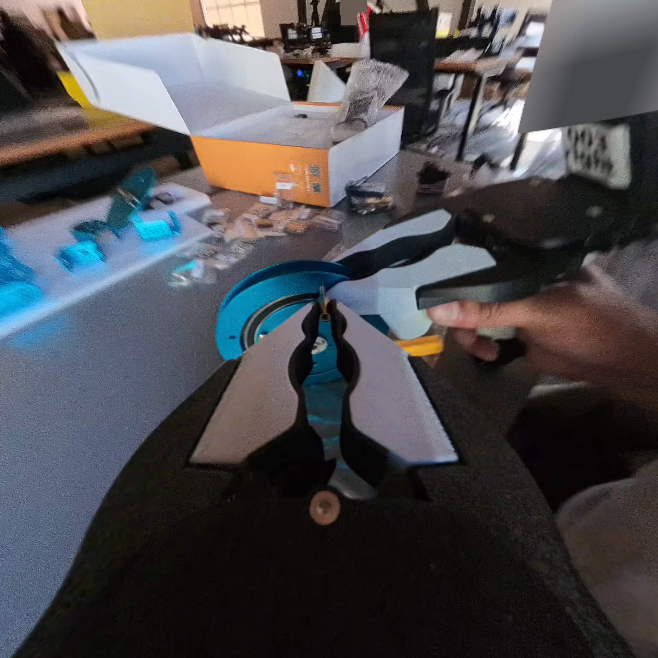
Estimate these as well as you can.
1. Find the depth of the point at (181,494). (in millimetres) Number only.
57
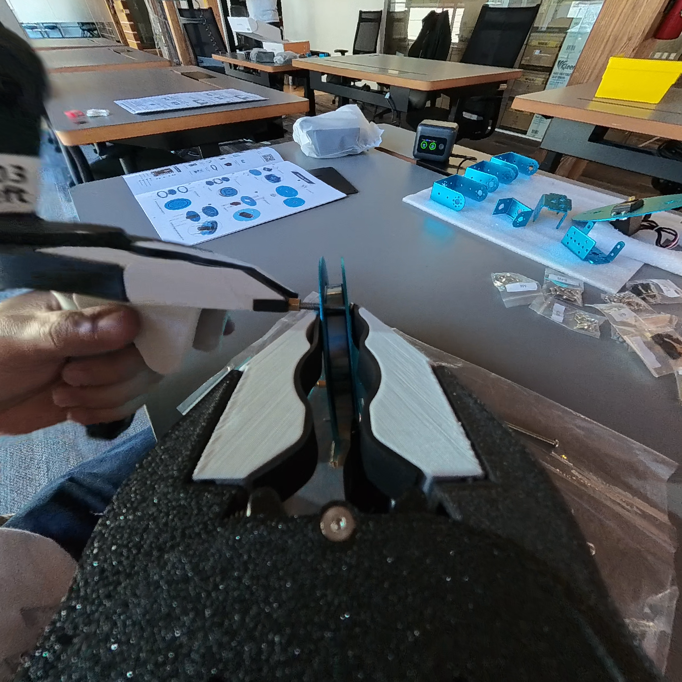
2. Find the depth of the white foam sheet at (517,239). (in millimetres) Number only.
384
